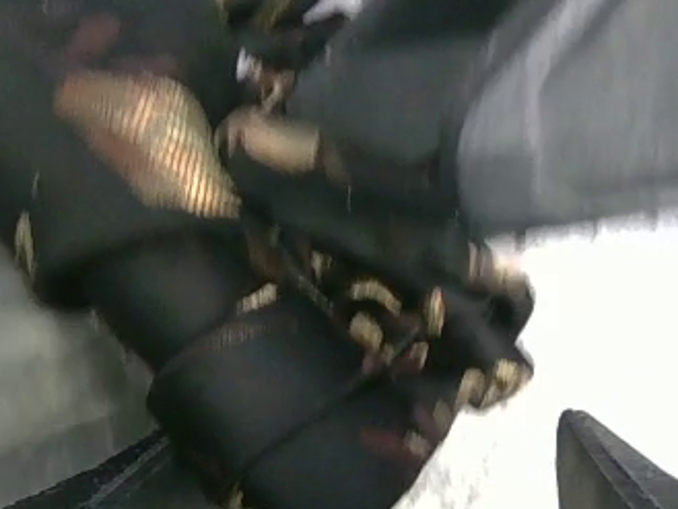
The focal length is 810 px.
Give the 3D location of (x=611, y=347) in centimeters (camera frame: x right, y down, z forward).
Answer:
(9.7, 3.3, 27.7)

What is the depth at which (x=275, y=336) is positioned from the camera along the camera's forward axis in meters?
0.109

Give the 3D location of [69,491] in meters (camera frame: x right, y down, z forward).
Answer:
(-0.034, 0.030, 0.102)

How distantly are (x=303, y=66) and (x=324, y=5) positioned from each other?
0.045 meters

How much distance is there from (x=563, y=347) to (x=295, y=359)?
0.544ft

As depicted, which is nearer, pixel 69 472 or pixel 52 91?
pixel 52 91

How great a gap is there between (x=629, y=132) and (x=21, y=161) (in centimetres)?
7.9

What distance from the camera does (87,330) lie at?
143 millimetres

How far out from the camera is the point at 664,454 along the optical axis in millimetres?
300

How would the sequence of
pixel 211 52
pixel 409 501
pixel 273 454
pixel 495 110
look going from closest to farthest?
pixel 495 110 → pixel 273 454 → pixel 211 52 → pixel 409 501

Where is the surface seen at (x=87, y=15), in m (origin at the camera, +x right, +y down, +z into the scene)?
(-0.036, -0.034, 0.124)

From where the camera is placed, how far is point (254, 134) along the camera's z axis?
0.114 meters

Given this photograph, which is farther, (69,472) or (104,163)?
(69,472)

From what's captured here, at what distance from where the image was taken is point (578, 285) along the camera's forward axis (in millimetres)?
264

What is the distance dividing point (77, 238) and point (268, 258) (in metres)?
0.025

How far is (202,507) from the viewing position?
13.2 centimetres

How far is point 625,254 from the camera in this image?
29.1cm

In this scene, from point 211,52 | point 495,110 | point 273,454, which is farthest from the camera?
point 211,52

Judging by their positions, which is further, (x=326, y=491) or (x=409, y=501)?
(x=409, y=501)

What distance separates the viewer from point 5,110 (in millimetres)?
114

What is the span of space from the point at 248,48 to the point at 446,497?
0.404 ft

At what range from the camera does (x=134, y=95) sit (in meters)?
0.115

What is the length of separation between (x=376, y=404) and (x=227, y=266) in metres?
0.028
